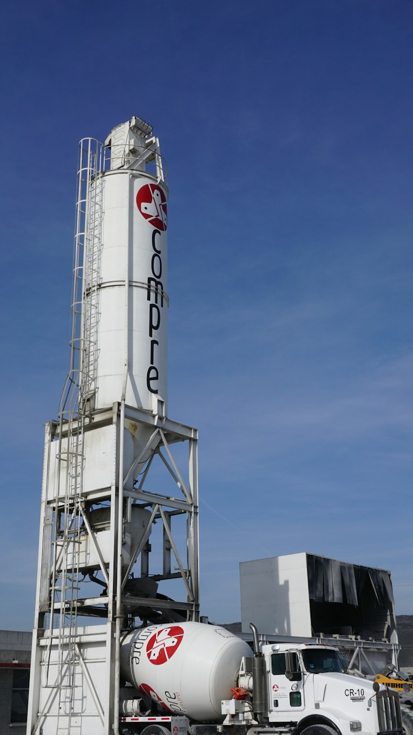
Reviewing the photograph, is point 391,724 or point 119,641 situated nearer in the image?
point 391,724

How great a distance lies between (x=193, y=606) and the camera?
2338 cm

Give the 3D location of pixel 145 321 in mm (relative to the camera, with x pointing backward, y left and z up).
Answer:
(-24872, 1946, 1458)

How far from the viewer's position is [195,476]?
24567 mm

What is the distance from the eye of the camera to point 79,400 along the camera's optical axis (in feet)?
79.1

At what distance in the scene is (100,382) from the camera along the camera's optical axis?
24.1m

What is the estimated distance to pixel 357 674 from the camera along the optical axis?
1872 cm

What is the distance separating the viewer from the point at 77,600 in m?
22.1

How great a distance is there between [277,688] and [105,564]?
639 cm

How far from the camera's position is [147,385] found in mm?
24430

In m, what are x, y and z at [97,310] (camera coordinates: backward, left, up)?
(-24.78, 3.45, 1.81)

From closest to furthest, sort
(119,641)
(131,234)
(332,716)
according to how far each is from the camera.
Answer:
(332,716) < (119,641) < (131,234)

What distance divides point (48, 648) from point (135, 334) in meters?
9.50

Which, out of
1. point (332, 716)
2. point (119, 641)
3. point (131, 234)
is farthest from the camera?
point (131, 234)

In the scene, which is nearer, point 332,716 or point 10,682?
point 332,716

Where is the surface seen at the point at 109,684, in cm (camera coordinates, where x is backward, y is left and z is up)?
(-2010, 247, -807)

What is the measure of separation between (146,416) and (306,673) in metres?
9.32

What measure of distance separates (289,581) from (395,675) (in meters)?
10.2

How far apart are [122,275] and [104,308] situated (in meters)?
1.24

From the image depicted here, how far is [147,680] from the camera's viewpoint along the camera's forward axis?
19745 mm

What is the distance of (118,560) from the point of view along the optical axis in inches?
841

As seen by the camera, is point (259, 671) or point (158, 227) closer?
point (259, 671)

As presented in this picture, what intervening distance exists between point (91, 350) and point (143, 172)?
6.57 meters
